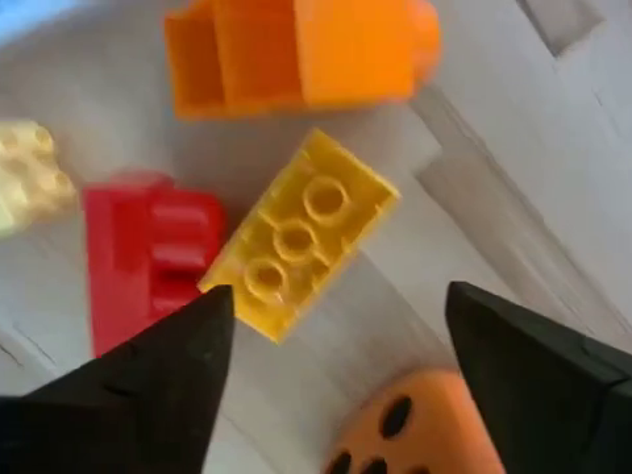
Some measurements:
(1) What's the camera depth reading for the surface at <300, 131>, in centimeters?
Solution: approximately 14.7 centimetres
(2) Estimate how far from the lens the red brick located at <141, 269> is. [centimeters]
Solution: approximately 13.1 centimetres
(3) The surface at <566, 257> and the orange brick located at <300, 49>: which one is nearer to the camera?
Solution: the orange brick located at <300, 49>
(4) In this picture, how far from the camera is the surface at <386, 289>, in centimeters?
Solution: approximately 16.2 centimetres
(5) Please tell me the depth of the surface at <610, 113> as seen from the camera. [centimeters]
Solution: approximately 14.1 centimetres
